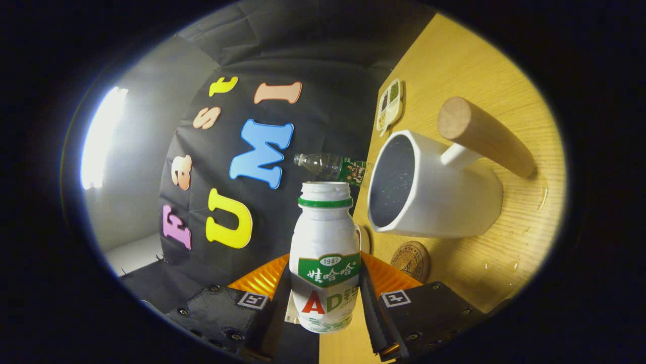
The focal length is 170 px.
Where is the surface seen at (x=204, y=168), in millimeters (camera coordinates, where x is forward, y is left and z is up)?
(767, 717, 133)

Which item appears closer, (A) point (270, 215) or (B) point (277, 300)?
(B) point (277, 300)

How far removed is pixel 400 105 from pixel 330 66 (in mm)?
802

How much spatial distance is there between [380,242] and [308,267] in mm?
208

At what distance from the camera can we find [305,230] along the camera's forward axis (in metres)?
0.103

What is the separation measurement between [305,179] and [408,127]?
1.782 ft

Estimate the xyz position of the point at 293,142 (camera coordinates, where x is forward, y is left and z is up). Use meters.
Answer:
(0.764, 0.168, 0.254)

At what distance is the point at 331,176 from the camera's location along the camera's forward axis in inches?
13.75

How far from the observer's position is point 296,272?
9.9 centimetres

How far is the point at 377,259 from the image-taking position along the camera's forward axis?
11.8 centimetres

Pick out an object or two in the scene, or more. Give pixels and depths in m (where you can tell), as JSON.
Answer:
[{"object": "round wooden coaster", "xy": [411, 260], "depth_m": 0.149}, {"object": "clear plastic bottle", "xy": [330, 166]}, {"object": "round wooden handle", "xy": [484, 133]}, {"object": "white cup", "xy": [434, 202]}, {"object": "wooden table", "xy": [454, 60]}, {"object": "small divided dish", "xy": [388, 106], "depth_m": 0.412}]

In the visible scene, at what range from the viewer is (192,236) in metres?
0.742

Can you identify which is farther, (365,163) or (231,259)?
(231,259)

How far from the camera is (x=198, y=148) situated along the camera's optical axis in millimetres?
775

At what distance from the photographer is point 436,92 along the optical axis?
173 mm

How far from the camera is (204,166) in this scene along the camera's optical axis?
0.767m

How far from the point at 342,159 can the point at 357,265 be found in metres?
0.273

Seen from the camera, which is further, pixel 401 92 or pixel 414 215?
pixel 401 92
